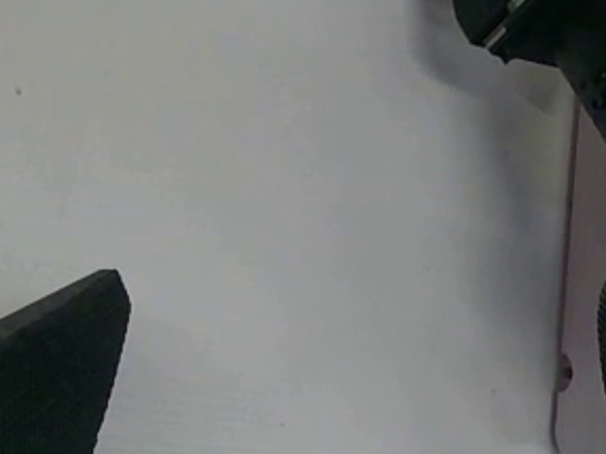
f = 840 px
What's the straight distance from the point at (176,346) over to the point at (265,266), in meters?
0.062 meters
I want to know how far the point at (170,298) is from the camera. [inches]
15.5 inches
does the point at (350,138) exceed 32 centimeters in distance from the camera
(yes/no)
Yes
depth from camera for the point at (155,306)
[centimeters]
38.8 centimeters
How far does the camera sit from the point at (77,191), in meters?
0.364 meters
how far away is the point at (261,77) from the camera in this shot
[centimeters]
42.6 centimeters
